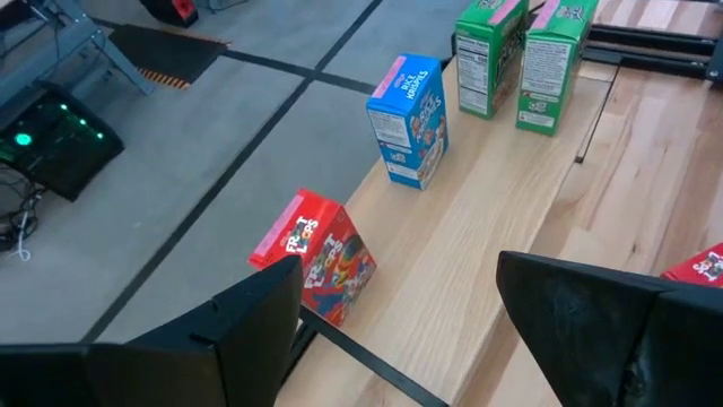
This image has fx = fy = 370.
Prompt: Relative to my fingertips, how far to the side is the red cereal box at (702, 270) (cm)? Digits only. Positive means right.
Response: 29.0

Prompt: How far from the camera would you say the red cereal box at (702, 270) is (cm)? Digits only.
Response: 32.3

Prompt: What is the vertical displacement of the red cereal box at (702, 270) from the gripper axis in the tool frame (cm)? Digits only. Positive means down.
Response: 10.8

